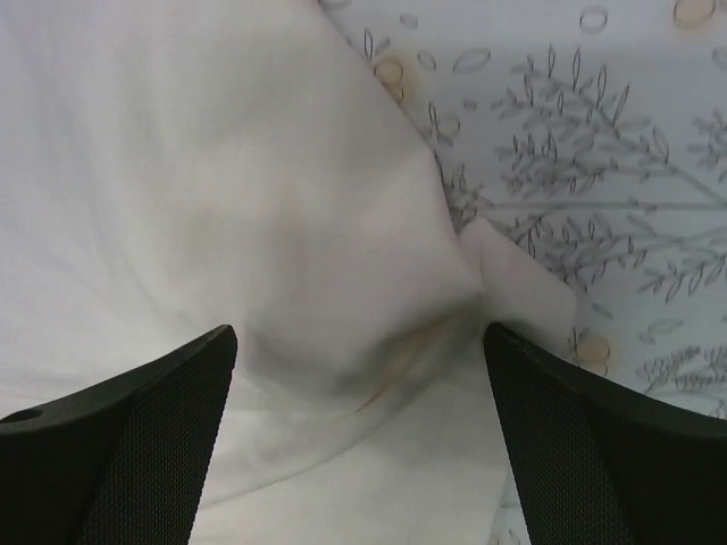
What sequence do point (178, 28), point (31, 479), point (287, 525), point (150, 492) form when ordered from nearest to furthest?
1. point (31, 479)
2. point (150, 492)
3. point (178, 28)
4. point (287, 525)

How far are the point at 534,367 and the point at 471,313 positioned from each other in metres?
0.041

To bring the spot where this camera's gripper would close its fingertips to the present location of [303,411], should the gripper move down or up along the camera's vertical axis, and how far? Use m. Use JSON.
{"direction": "down", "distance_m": 0.035}

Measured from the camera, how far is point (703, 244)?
12.5 centimetres

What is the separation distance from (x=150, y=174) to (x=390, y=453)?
0.144 m

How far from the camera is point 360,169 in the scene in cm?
14.3

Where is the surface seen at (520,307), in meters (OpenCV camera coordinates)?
(0.050, 0.009, 0.142)

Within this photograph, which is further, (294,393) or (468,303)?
(294,393)

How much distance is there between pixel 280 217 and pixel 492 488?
0.435 feet

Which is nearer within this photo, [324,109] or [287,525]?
[324,109]

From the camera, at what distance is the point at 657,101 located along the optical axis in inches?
4.61

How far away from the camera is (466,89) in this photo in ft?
0.424

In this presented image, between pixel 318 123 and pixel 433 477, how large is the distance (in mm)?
143

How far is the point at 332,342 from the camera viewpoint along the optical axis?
157mm

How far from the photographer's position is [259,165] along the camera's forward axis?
152mm

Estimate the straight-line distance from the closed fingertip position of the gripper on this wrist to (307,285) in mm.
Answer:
26

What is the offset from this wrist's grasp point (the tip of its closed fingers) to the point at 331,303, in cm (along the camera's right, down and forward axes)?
(-1.0, -1.0, 0.5)

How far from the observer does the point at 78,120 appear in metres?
0.172

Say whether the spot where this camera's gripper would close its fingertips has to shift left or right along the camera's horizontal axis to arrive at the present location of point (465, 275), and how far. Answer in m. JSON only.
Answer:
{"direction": "right", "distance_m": 0.033}

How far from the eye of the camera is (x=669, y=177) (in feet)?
0.400

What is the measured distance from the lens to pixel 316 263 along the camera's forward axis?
154 millimetres

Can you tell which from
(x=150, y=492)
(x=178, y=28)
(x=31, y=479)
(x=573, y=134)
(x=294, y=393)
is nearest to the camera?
(x=31, y=479)

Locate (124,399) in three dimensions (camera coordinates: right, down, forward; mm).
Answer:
(-46, 23, 84)

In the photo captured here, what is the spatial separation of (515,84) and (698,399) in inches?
4.47

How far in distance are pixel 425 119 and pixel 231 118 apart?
6.6 centimetres

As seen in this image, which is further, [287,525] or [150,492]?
[287,525]

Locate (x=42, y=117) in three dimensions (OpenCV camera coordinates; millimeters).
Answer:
(-128, -64, 176)
